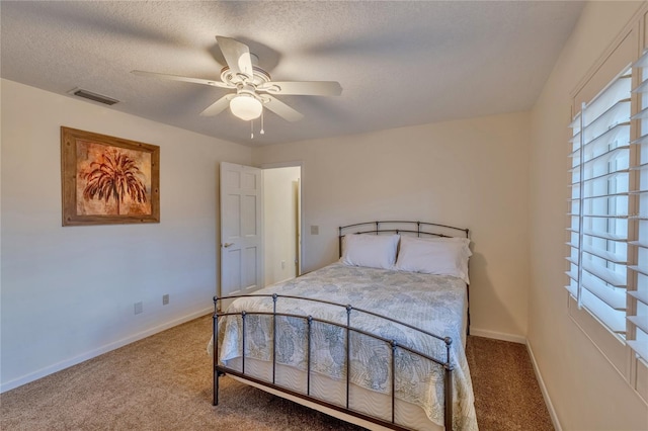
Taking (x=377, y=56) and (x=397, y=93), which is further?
(x=397, y=93)

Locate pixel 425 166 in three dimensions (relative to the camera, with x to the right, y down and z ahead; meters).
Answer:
(1.19, -0.57, 3.43)

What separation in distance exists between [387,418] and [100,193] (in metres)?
3.05

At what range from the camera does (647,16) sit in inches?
36.6

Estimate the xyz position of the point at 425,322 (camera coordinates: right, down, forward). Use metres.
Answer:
(0.57, 0.60, 1.66)

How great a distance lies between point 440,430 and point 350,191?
2809mm

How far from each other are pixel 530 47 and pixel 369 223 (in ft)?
7.72

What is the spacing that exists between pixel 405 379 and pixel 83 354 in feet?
9.53

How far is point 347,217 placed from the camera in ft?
12.8

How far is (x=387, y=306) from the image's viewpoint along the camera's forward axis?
76.0 inches

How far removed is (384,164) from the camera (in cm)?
366

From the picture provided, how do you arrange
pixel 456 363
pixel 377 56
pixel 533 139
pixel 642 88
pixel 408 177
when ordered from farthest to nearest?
pixel 408 177, pixel 533 139, pixel 377 56, pixel 456 363, pixel 642 88

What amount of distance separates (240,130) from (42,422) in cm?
307

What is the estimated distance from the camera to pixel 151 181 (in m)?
3.23

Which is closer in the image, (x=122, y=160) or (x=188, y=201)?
(x=122, y=160)

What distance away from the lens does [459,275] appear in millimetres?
2783

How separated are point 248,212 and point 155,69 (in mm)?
2350

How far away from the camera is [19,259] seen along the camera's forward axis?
2311mm

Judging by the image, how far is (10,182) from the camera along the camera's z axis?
7.46 feet

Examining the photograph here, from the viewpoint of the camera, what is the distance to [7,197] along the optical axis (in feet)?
7.41

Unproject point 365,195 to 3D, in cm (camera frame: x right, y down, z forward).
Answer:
(53, -25, 378)

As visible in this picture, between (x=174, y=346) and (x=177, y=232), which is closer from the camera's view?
(x=174, y=346)

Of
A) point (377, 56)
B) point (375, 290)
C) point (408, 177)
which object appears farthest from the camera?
point (408, 177)
